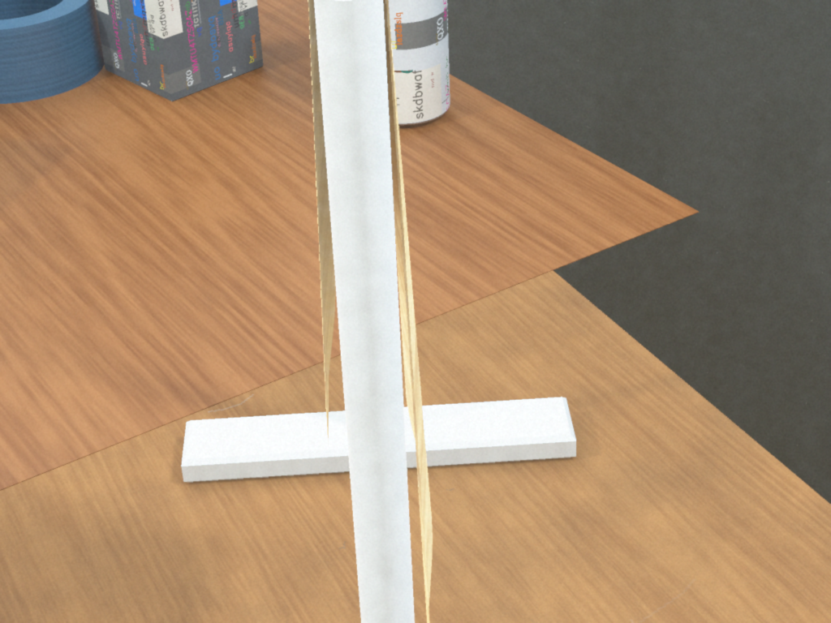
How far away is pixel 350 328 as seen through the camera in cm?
19.2

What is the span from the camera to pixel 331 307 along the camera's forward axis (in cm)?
34.3

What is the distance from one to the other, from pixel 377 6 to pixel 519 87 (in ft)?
4.321

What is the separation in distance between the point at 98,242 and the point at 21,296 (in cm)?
5.9

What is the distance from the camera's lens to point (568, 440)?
62.6 cm

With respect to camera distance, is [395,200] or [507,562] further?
[507,562]

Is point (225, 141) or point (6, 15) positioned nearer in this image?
point (225, 141)

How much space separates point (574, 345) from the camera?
2.303 feet

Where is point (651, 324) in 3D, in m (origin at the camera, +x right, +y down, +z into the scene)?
(0.210, 0.011, 1.372)

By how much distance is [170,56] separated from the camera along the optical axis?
0.928 m

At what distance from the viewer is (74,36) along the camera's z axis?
0.952 m

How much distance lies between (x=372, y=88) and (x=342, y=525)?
44.2 centimetres

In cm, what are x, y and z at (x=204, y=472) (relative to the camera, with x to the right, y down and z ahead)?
(-8.6, 6.5, 62.4)

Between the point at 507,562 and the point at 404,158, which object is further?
the point at 404,158

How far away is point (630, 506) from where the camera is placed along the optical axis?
1.986 ft

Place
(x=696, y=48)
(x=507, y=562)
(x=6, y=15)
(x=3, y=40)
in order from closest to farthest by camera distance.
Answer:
1. (x=507, y=562)
2. (x=3, y=40)
3. (x=6, y=15)
4. (x=696, y=48)

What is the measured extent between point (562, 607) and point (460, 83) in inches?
18.28

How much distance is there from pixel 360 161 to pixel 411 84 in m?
0.711

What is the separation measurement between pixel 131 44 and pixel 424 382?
37.7cm

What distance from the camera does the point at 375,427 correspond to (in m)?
0.199

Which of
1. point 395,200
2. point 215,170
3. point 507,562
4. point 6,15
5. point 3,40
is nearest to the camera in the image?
point 395,200

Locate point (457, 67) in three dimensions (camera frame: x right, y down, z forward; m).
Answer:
(0.043, -0.250, 1.581)

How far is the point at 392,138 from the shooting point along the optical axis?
1.257 ft
